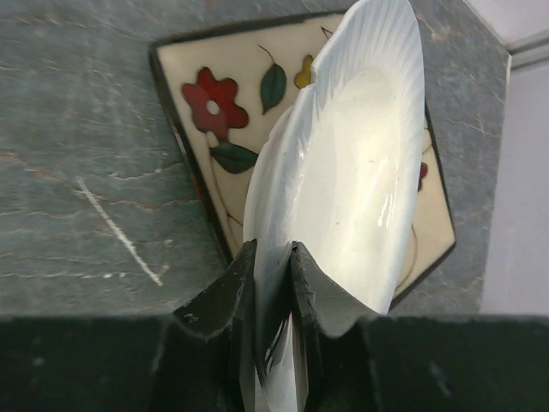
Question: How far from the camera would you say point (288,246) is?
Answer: about 4.9 inches

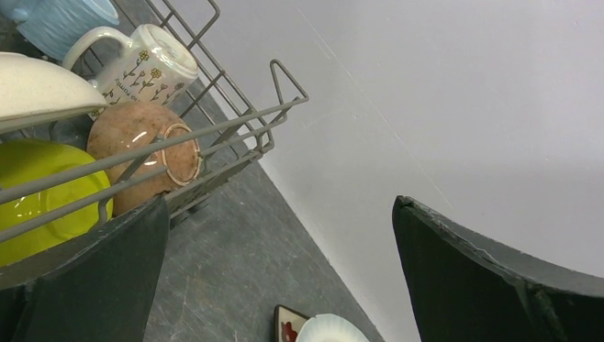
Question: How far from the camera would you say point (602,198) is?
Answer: about 23.8 inches

